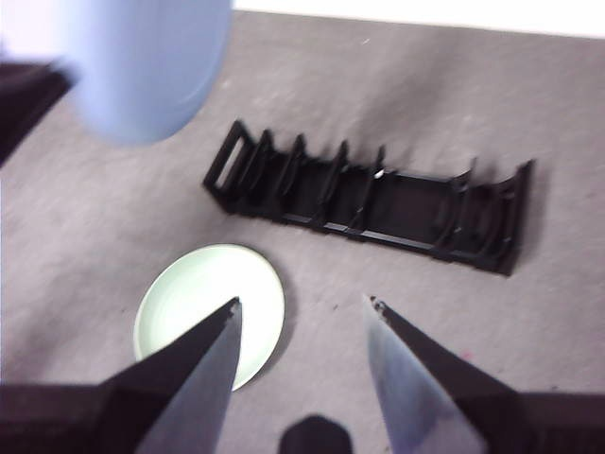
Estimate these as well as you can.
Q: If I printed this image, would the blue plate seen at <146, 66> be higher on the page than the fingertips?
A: yes
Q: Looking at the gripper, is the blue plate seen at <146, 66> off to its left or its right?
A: left
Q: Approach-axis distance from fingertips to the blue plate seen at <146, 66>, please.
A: 5.3in
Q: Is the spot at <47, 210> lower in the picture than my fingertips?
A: no
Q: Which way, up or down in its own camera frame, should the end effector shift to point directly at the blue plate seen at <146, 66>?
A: up
